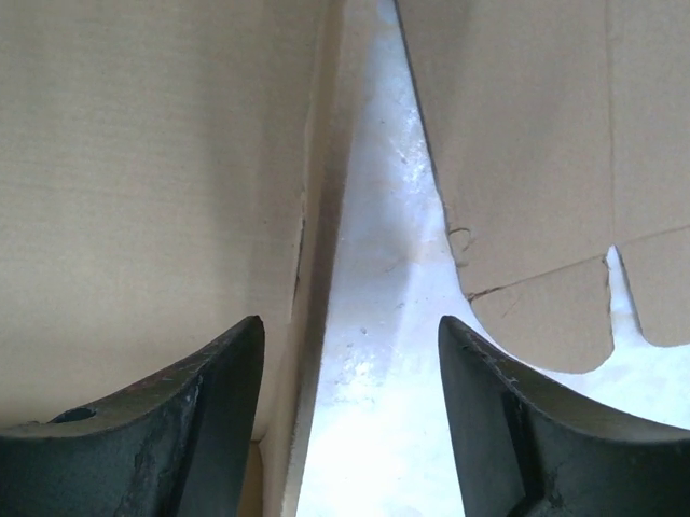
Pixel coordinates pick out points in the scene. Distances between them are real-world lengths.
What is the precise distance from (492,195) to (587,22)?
0.06m

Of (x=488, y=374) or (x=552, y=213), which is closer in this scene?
(x=488, y=374)

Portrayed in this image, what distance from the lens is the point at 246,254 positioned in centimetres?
16.6

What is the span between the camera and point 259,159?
151mm

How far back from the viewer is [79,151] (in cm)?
14.6

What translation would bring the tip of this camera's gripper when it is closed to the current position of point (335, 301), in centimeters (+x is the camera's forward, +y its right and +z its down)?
(2.9, -0.5, -0.5)

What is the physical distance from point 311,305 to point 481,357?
0.282 ft

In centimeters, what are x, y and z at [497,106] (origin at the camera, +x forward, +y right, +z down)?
(14.6, 4.9, -4.8)

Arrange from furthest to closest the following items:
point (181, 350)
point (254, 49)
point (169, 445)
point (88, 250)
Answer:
point (181, 350) > point (88, 250) > point (254, 49) > point (169, 445)

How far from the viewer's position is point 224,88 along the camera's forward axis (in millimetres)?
140

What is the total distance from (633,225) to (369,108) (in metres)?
0.11

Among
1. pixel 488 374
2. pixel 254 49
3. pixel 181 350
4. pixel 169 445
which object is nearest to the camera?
pixel 169 445

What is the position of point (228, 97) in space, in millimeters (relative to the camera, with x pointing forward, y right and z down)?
(141, -35, -48)

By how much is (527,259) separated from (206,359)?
0.12m

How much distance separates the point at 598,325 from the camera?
0.631 ft

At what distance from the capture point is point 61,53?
0.13m

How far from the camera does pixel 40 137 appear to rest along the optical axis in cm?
14.3

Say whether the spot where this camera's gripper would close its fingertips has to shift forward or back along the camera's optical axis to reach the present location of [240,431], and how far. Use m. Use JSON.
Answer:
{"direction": "back", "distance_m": 0.032}

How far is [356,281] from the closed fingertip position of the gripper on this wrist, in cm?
2.9

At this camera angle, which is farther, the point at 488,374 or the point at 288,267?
the point at 288,267

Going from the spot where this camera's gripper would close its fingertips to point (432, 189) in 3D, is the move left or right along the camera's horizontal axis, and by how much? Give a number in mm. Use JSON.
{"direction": "right", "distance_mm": 28}

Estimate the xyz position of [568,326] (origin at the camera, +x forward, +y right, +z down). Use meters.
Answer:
(0.191, 0.094, 0.029)

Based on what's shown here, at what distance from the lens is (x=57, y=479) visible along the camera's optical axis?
49 mm

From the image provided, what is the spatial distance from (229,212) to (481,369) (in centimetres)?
9.9

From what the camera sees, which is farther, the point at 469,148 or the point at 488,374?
the point at 469,148

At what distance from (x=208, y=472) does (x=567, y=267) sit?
0.15m

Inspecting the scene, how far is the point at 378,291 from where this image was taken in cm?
17.7
